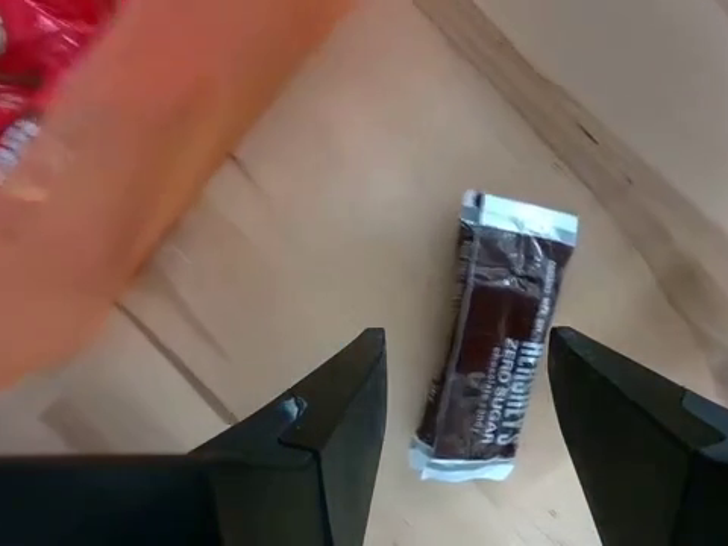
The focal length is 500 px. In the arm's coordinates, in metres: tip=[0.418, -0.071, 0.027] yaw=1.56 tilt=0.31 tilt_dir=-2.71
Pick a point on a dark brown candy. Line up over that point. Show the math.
Dark brown candy: pixel (496, 329)
Spot straight below the gripper: (484, 338)
Gap right in the image ≈ 0.003 m
Gap up in the image ≈ 0.002 m
Image right, in the arm's axes = (cos(yaw), sin(yaw)) = (cos(1.56), sin(1.56)) = (0.011, 1.000)
Image up, in the arm's axes = (-sin(yaw), cos(yaw)) = (-1.000, 0.011)
Move = gap right × image right + gap up × image up = 0.003 × (0.011, 1.000) + 0.002 × (-1.000, 0.011) = (-0.002, 0.003) m
New position = tip + move = (0.418, -0.071) + (-0.002, 0.003) = (0.416, -0.068) m
Length of the move = √((-0.002)² + 0.003²) = 0.004 m
Lined up already (within 0.02 m)? 0.004 < 0.02, so yes
